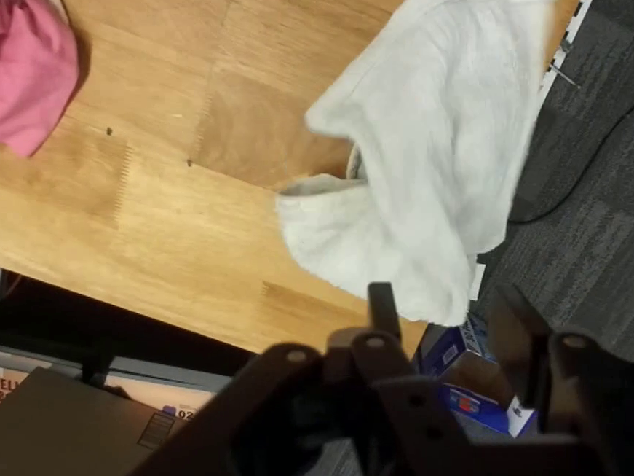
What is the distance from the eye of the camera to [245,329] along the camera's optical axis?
1.583 ft

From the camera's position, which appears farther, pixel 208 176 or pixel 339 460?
pixel 339 460

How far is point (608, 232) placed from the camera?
141.8 cm

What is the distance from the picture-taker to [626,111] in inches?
51.46

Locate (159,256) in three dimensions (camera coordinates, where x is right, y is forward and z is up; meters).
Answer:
(-0.134, 0.465, -0.016)

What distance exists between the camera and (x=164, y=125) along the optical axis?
42.3 centimetres

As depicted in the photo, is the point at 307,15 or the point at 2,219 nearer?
the point at 307,15

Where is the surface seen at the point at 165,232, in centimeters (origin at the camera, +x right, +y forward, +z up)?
(-12.7, 45.6, 0.4)

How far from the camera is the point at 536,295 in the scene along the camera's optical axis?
4.969 ft

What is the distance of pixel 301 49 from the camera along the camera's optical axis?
394 mm

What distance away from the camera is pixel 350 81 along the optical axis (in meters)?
0.370

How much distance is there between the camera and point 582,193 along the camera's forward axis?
4.553 feet

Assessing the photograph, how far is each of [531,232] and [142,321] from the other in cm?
102.1

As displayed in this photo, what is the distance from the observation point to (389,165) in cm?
35.3

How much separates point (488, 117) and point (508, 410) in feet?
3.974

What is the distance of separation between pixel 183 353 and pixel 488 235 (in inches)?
29.97

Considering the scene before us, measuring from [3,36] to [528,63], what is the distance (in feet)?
1.171

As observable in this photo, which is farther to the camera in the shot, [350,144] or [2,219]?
[2,219]

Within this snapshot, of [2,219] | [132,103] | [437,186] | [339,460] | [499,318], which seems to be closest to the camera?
[499,318]

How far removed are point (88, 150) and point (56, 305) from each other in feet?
2.485

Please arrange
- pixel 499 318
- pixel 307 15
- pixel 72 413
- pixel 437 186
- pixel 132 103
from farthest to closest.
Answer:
1. pixel 72 413
2. pixel 132 103
3. pixel 307 15
4. pixel 437 186
5. pixel 499 318

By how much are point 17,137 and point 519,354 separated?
1.372ft

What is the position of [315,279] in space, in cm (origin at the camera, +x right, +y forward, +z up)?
(-0.1, 45.8, -3.6)
